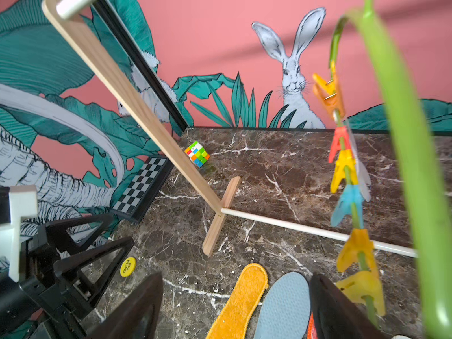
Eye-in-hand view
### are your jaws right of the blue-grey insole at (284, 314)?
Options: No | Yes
No

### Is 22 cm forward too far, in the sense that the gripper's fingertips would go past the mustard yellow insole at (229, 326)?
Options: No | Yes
Yes

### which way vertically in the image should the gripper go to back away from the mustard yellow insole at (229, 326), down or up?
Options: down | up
up

